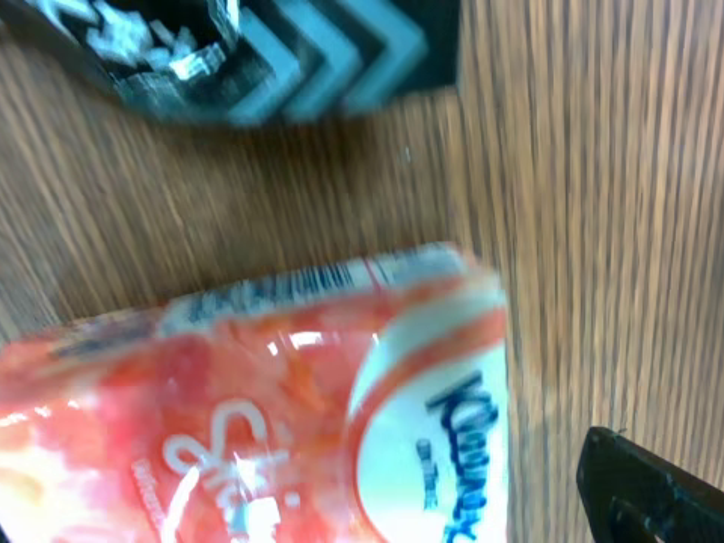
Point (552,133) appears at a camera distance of 8.7 cm.
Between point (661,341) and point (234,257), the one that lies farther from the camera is point (661,341).
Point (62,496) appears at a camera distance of 6.2 cm.
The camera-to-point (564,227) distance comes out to 9.5 cm.
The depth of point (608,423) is 11.8 cm.
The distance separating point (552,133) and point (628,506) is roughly 6.3 cm.
